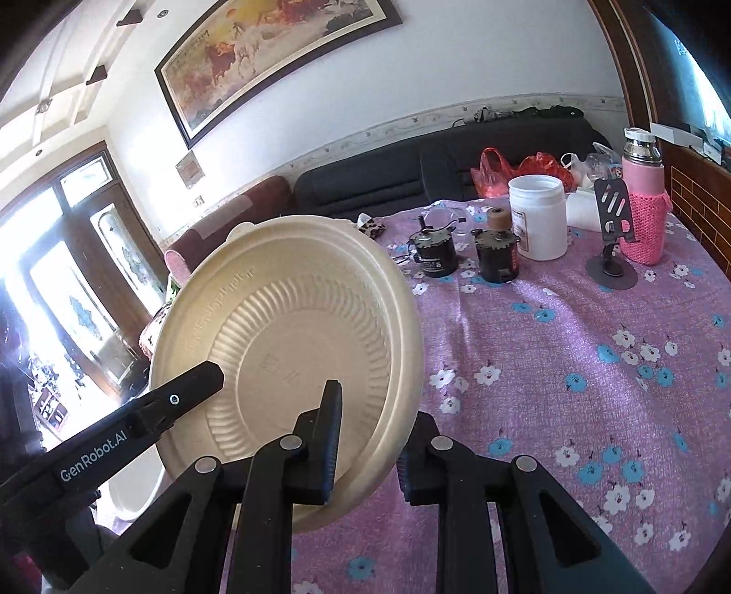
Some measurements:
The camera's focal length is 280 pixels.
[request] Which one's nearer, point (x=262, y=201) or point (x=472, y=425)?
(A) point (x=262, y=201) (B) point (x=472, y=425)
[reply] B
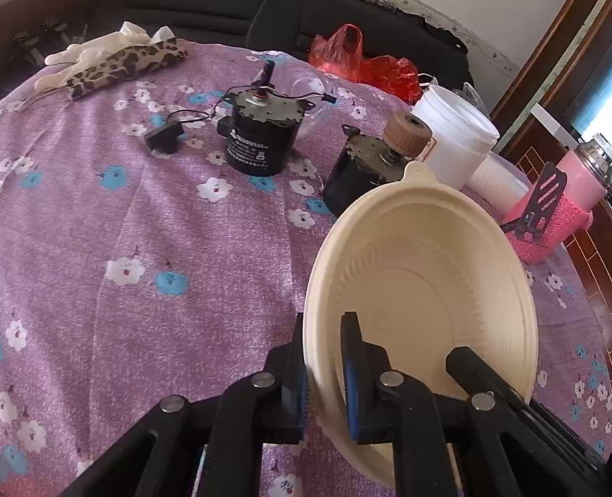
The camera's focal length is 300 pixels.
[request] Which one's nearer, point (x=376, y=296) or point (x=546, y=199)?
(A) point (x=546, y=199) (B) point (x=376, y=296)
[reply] B
